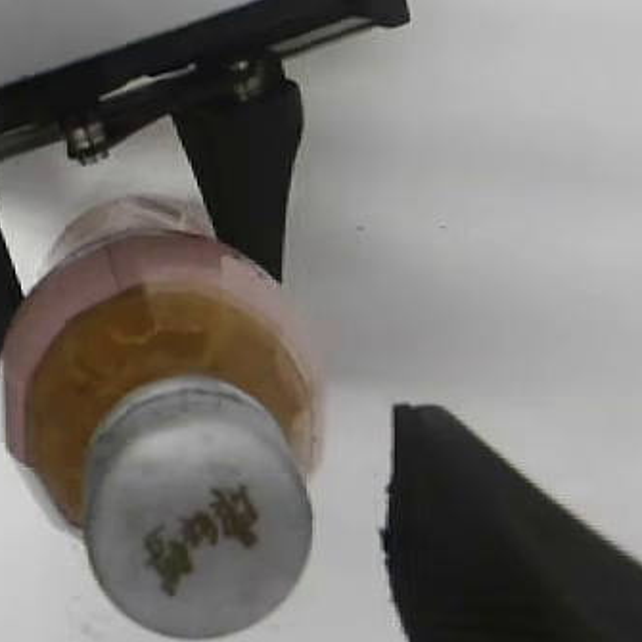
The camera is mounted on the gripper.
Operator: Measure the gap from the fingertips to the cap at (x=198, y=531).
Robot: roughly 0.8 cm
